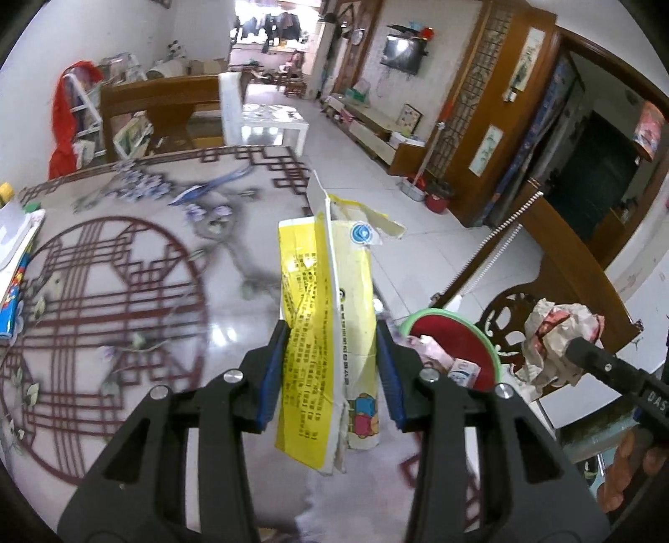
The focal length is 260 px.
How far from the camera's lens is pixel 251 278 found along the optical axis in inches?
12.90

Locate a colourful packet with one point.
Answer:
[17,267]

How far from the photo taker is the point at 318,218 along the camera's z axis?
11.6 cm

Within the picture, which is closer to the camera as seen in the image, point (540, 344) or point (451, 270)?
point (540, 344)

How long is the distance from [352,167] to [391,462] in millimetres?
2442

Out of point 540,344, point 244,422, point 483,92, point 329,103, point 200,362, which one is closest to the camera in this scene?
point 244,422

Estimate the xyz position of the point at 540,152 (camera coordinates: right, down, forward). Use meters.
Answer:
(2.157, -1.143, 1.846)

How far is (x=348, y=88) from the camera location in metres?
3.157

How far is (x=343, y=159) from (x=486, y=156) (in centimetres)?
138.3

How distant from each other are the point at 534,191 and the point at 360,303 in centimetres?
55.1

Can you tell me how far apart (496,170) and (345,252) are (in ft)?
7.612

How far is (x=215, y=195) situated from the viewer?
0.424 metres

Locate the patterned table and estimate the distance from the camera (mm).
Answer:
[126,272], 273 mm

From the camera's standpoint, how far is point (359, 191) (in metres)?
2.063

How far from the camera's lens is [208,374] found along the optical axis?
22.9cm

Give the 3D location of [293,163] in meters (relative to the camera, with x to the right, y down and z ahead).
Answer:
(-0.092, -0.228, 0.565)

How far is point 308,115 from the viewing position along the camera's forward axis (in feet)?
10.836

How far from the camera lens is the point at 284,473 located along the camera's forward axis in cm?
17.9

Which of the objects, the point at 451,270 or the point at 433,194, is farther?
the point at 433,194
